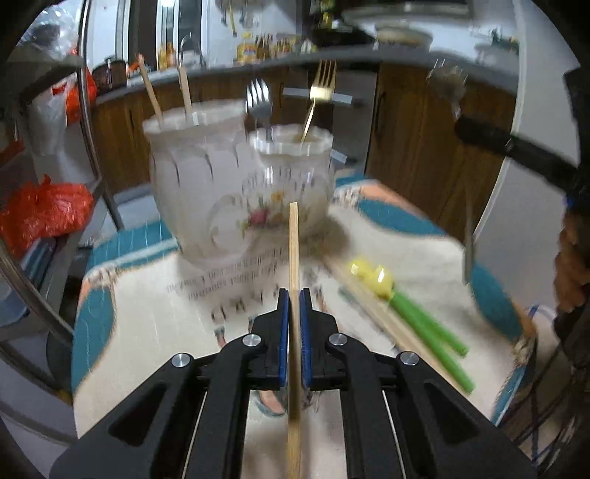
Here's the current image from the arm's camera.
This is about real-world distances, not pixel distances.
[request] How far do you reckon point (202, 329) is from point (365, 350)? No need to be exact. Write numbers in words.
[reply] One hundred twenty-six millimetres
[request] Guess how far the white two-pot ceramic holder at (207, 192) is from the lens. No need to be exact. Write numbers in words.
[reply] One hundred forty-seven millimetres
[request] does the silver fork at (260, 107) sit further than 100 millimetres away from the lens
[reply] Yes
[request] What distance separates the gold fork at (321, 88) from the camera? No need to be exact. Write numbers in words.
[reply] Two hundred twelve millimetres
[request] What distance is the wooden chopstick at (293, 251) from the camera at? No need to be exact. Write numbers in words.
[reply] One hundred fifty millimetres
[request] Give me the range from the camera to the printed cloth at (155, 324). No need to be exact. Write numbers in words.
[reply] One hundred fifty millimetres
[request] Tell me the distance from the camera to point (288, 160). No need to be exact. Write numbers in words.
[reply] One hundred seventy-five millimetres
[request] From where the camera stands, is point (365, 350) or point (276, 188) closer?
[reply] Point (365, 350)
